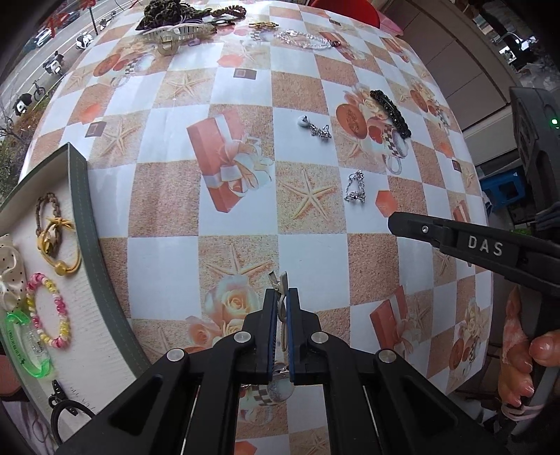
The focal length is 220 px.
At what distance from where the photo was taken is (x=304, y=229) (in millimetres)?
182

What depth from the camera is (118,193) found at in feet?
0.476

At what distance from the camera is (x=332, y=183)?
19.5 centimetres

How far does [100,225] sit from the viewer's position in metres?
0.138

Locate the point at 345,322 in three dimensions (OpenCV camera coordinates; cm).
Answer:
(5.7, 7.5, 18.0)

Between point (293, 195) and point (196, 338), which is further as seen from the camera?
point (293, 195)

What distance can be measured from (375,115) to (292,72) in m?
0.118

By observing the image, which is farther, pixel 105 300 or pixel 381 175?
pixel 381 175

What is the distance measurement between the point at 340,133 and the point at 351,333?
0.203 m

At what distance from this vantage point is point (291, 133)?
0.630 feet

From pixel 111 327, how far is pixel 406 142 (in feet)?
1.203

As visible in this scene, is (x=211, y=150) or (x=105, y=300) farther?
(x=211, y=150)

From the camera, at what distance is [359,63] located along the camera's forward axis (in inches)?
9.64

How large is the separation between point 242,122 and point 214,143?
36mm

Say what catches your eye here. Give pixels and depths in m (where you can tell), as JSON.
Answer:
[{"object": "yellow hair tie", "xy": [58, 245]}, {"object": "clear bead chain", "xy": [304, 38]}, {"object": "grey-rimmed tray", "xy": [85, 224]}, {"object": "green bangle", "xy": [25, 344]}, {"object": "beaded bracelet", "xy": [48, 311]}, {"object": "worktop", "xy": [164, 259], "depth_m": 0.151}]

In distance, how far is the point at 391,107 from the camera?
22.8 cm

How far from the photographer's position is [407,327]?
19.7cm

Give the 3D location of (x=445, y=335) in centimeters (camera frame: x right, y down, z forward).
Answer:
(22.6, 13.4, 21.3)
